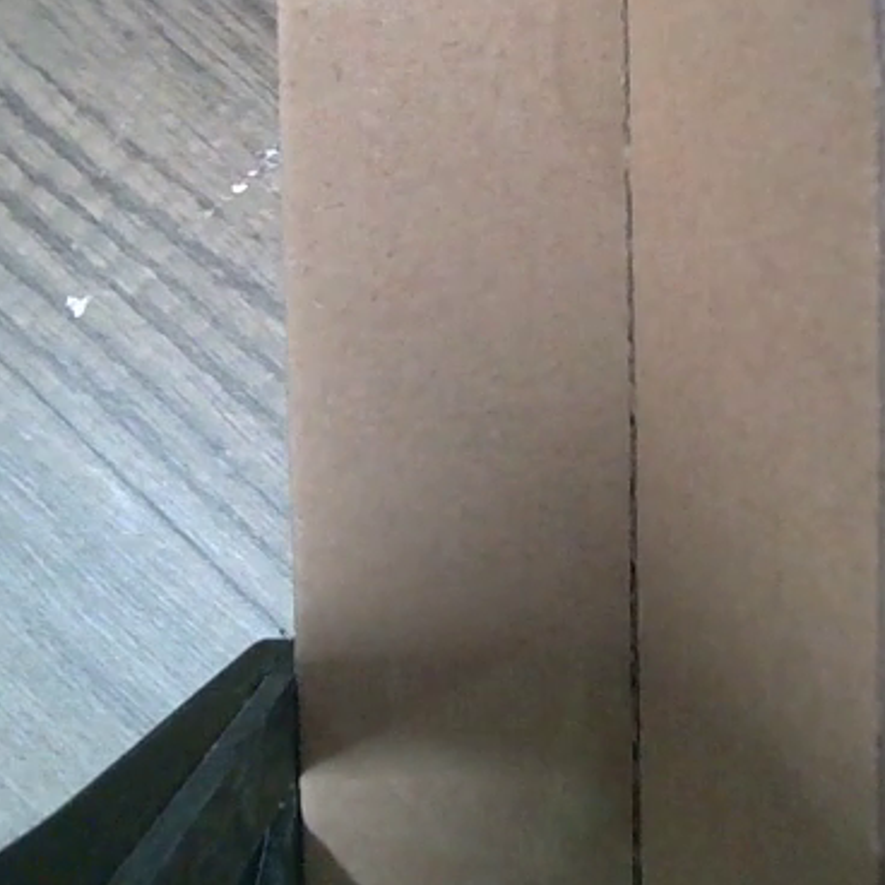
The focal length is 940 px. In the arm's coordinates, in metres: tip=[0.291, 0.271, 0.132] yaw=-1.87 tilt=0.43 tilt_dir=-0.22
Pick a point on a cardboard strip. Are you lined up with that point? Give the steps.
Cardboard strip: pixel (765, 337)
Going straight down, the gripper lands at: (511, 694)
Error right in the picture ≈ 0.019 m
Error up in the picture ≈ 0.036 m
Picture right, in the arm's axes = (cos(yaw), sin(yaw)) = (cos(-1.87), sin(-1.87)) = (-0.295, -0.956)
Picture up, in the arm's axes = (-sin(yaw), cos(yaw)) = (0.956, -0.295)
Move = error right × picture right + error up × picture up = 0.019 × (-0.295, -0.956) + 0.036 × (0.956, -0.295) = (0.029, -0.029) m
Target = tip + move = (0.291, 0.271) + (0.029, -0.029) = (0.320, 0.242) m
Distance to move = √(0.029² + (-0.029)²) = 0.041 m
Lined up (within 0.02 m)? 0.041 ≥ 0.02, so no
